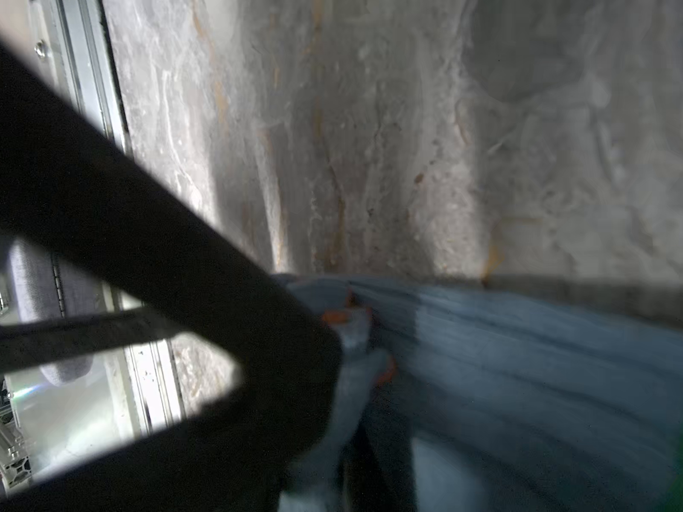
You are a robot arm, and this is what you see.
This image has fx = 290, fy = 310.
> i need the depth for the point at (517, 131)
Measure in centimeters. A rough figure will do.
It's 7 centimeters away.
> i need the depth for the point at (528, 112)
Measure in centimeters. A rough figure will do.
It's 7 centimeters away.
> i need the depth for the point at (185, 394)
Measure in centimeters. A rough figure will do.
It's 15 centimeters away.
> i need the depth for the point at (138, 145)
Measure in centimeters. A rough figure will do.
It's 14 centimeters away.
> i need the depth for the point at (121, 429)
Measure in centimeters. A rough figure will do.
It's 20 centimeters away.
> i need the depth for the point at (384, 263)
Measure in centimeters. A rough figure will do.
It's 9 centimeters away.
